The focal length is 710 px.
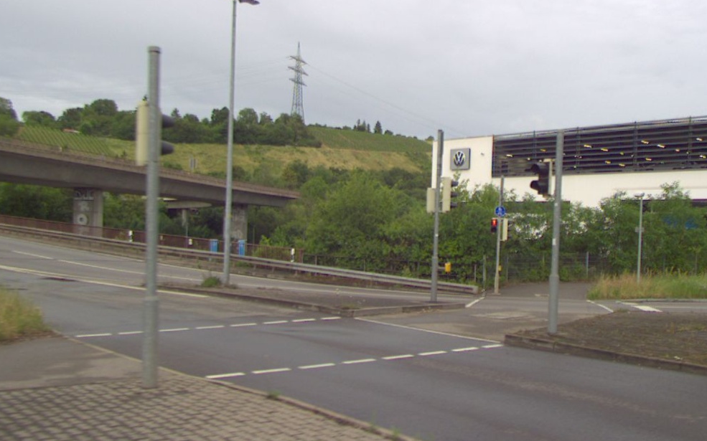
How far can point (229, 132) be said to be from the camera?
2070 centimetres

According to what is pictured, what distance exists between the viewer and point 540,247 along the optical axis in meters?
33.8

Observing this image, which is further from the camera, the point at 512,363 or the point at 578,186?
the point at 578,186

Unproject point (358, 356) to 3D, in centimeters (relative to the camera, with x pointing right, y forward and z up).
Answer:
(8, 971, -180)

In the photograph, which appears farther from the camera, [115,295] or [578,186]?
[578,186]

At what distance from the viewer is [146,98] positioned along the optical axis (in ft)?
23.7

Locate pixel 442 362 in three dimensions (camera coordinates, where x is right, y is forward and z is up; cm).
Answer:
(119, 941, -183)

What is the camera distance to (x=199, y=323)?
42.7ft

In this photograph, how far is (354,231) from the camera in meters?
32.2

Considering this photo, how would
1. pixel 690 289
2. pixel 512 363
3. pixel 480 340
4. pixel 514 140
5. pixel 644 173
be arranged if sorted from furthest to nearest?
pixel 514 140 → pixel 644 173 → pixel 690 289 → pixel 480 340 → pixel 512 363

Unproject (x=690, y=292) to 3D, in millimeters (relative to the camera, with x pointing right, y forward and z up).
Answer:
(13394, 27986, -2771)

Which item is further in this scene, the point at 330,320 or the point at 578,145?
the point at 578,145

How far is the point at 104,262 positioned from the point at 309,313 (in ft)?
69.1

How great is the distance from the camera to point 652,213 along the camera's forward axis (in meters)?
34.7

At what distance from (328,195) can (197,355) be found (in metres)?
24.8

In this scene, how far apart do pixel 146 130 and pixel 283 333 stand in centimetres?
536

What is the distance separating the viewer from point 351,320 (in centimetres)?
1375

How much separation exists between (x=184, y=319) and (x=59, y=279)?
11.3 m

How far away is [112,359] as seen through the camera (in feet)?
28.5

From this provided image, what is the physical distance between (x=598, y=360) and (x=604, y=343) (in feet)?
2.38

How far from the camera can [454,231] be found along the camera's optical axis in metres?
30.8

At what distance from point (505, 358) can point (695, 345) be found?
3.16 meters

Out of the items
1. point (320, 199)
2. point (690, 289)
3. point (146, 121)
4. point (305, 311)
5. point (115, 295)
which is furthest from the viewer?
point (320, 199)
